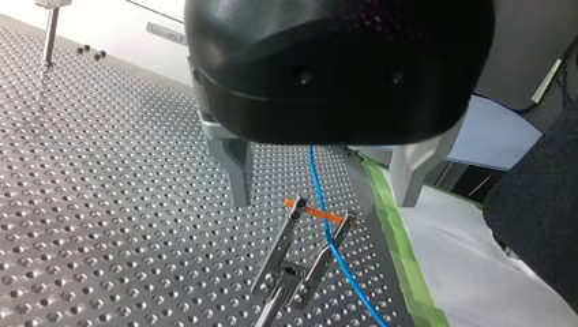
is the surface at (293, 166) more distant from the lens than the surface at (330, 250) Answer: yes
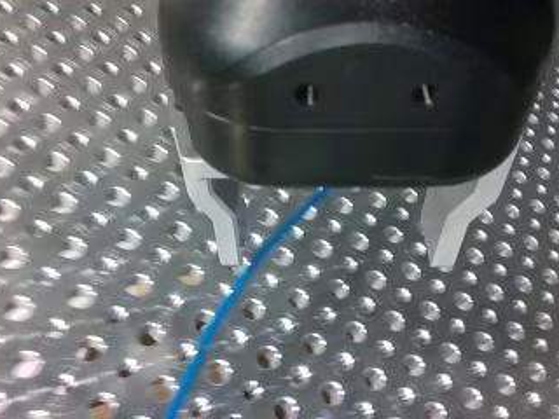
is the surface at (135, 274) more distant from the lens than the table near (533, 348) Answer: no
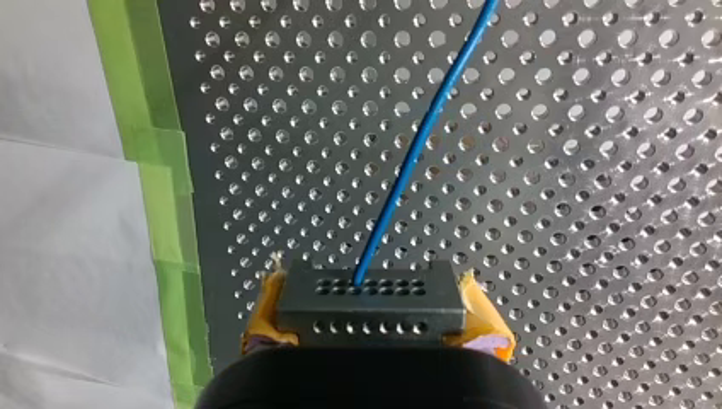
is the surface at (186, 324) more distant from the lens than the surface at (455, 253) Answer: yes
